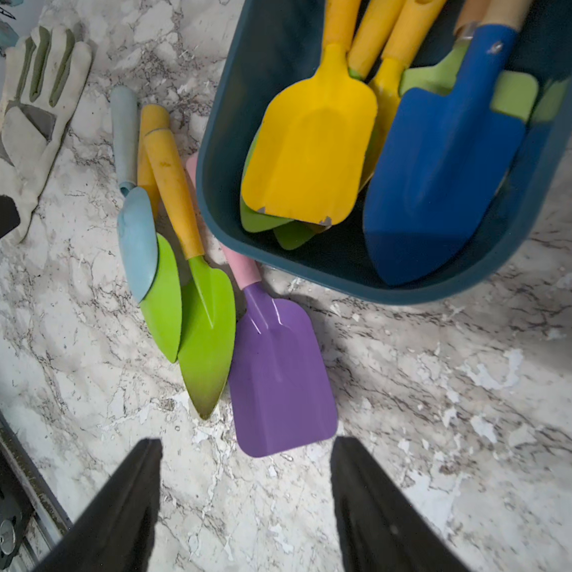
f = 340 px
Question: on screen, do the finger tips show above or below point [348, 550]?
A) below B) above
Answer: B)

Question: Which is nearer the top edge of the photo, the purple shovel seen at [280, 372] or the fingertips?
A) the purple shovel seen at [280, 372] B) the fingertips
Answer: A)

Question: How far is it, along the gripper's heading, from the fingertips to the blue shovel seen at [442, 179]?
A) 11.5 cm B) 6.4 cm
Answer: A)

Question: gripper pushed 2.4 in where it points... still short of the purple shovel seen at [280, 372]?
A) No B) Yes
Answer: B)

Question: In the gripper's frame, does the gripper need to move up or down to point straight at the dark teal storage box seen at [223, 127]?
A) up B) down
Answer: A)

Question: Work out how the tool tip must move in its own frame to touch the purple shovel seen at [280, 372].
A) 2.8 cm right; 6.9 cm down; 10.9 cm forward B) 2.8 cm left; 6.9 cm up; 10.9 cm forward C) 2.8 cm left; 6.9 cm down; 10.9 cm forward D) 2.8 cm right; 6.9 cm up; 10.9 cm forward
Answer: A)

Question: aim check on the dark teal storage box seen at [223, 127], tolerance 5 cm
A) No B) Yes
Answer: A)

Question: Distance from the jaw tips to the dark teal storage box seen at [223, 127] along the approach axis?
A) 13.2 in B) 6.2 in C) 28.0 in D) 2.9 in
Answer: B)

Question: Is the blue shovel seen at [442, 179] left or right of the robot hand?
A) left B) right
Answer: B)

